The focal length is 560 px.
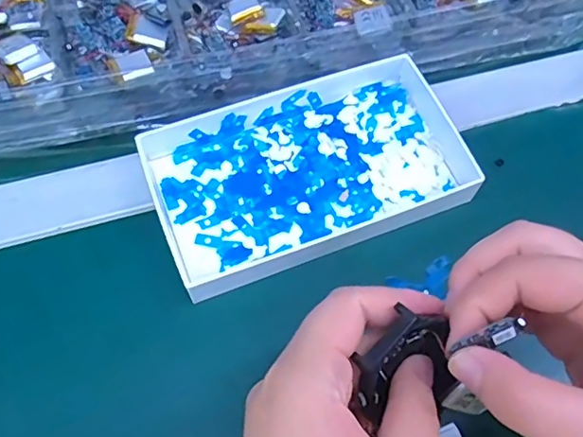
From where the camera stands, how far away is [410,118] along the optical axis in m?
0.348

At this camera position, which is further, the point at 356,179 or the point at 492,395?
the point at 356,179

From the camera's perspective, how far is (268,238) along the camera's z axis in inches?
12.42

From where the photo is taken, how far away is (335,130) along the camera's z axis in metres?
0.344

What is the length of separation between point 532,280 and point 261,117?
0.660ft

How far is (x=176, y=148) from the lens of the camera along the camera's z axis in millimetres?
336

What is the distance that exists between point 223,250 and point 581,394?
193mm

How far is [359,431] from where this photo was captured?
183 millimetres

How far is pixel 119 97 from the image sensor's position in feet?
1.079

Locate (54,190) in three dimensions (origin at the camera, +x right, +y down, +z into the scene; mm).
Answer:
(-141, -17, 335)

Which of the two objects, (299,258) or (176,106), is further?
(176,106)

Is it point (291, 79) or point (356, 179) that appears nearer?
point (356, 179)

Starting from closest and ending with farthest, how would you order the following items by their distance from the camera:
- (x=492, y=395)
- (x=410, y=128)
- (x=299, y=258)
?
(x=492, y=395) < (x=299, y=258) < (x=410, y=128)

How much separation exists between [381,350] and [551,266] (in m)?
0.066

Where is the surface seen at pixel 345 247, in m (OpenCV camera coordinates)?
(0.031, 0.017, 0.317)

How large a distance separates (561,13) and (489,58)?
0.182 ft

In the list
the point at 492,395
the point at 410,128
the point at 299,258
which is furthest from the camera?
the point at 410,128

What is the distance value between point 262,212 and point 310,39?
111 mm

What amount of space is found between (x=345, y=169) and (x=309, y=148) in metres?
0.026

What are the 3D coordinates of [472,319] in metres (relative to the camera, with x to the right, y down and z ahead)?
(0.065, 0.036, 0.197)

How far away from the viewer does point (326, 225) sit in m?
0.320

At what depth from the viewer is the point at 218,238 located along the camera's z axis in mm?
315

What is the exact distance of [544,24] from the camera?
37.3 centimetres
